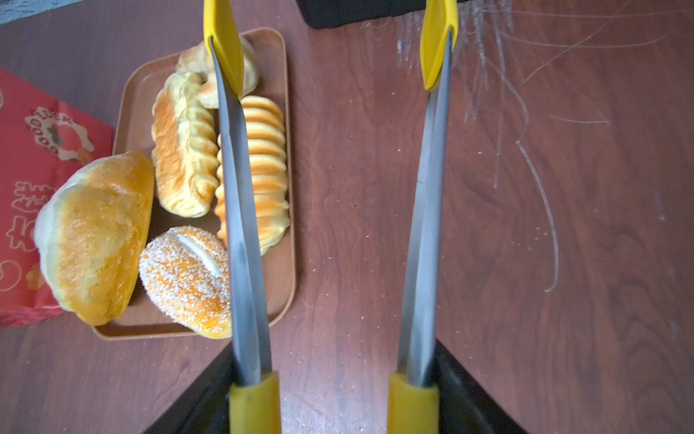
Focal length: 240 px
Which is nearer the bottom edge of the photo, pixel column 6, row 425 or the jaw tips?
Pixel column 6, row 425 is closer to the bottom edge than the jaw tips.
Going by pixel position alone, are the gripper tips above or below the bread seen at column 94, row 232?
The gripper tips appear below the bread seen at column 94, row 232 in the image.
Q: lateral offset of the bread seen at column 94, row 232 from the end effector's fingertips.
Just about 18.6 cm left.
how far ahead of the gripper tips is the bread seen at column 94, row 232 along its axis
That'd be 9.6 cm.
